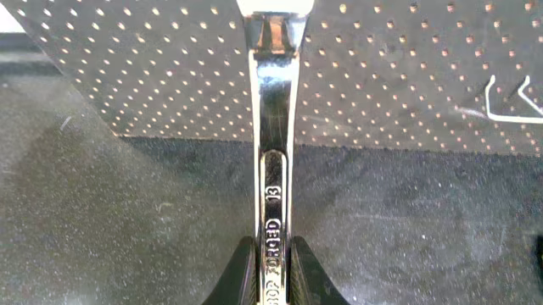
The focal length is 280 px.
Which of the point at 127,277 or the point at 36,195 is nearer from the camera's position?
the point at 127,277

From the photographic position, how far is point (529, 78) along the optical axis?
242 mm

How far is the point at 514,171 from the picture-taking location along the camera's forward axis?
32.1 centimetres

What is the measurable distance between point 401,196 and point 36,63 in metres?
0.639

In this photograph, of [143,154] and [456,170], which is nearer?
[456,170]

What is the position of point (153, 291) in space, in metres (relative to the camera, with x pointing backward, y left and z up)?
(-0.296, 0.122, -0.151)

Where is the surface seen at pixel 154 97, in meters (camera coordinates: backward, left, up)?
(-0.321, 0.130, 0.066)

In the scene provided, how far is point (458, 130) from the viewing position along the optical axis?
30.8cm

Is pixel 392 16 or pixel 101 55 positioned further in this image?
pixel 101 55

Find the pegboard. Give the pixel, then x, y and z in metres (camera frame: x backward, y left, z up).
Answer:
(407, 76), at (-0.256, -0.133, 0.072)

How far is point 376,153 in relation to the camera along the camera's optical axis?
34.9 cm

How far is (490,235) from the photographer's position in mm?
292

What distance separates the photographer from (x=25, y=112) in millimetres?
442

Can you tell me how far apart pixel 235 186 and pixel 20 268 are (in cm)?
26.8

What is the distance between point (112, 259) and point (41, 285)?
3.23 inches

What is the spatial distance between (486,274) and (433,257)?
0.050m

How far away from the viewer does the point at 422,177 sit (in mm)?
329

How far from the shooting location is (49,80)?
0.473 m
